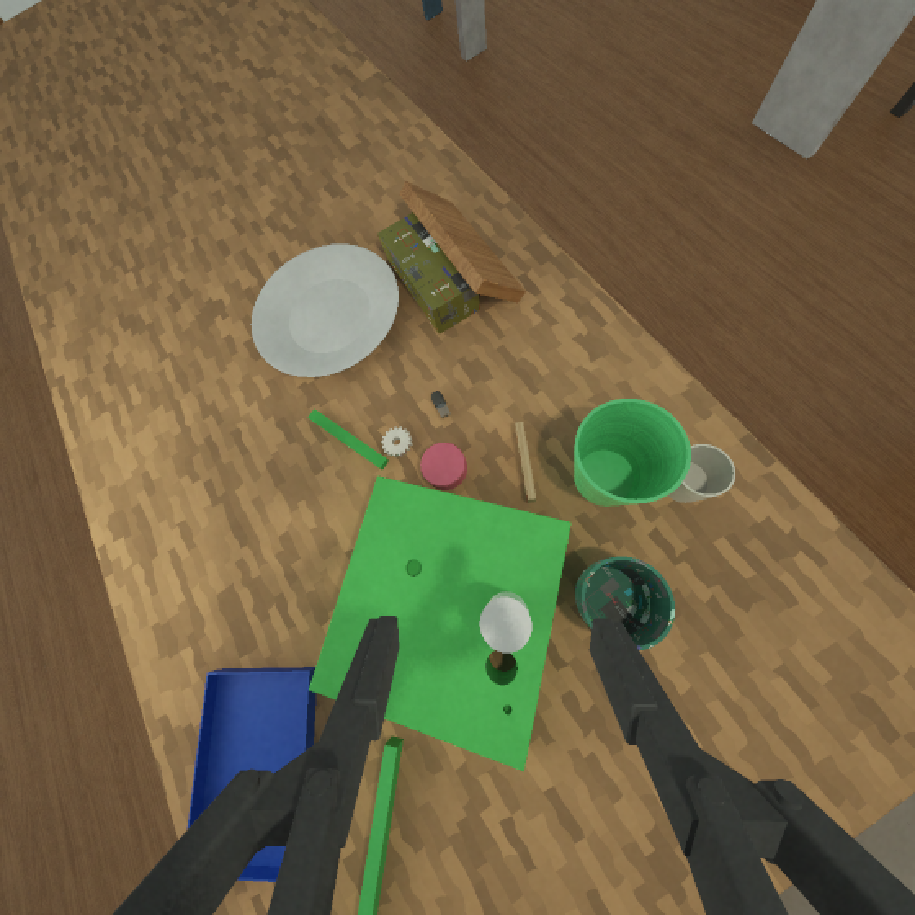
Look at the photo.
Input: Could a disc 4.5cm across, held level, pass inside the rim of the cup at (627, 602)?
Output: Yes
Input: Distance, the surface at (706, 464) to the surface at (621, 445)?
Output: 7.9cm
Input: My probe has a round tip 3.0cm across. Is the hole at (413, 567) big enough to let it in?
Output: No
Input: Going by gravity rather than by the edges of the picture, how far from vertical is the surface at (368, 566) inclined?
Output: 90°
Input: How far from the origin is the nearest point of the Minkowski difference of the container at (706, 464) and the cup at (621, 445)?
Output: 1.4cm
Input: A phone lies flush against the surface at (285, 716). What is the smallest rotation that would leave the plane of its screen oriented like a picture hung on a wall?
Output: 90°
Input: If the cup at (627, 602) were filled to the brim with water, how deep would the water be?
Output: 6.6cm
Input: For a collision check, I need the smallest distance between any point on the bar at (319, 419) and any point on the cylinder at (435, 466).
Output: 4.2cm
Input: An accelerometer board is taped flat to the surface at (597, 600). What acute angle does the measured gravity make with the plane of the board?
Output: 90°
